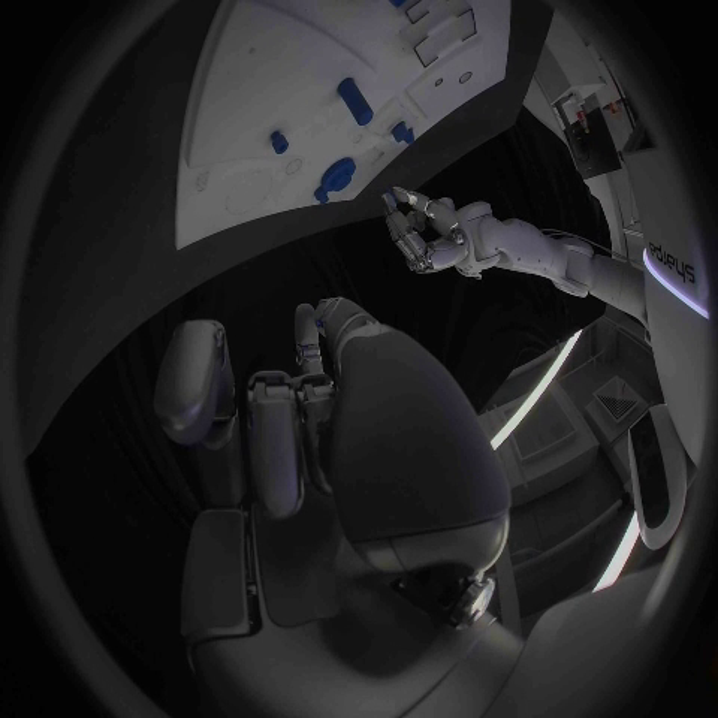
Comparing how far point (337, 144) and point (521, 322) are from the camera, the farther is point (521, 322).
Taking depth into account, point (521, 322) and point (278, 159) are 151.4 centimetres apart.
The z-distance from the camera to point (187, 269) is 22.6 centimetres.
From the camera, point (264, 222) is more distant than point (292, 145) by 12.5 centimetres.
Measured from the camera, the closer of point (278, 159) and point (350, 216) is point (278, 159).
